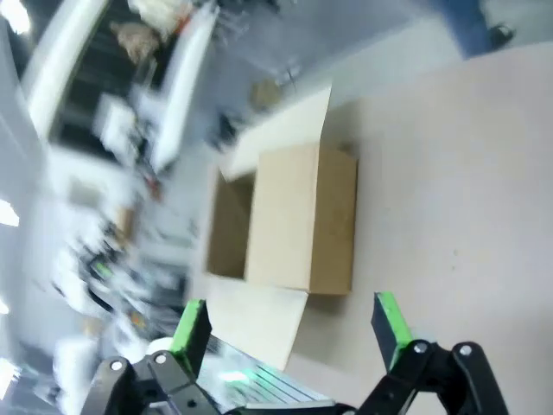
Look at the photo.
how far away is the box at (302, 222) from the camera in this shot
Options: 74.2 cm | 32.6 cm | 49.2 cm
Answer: 49.2 cm
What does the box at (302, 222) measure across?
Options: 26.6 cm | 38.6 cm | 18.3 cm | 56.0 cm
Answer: 18.3 cm
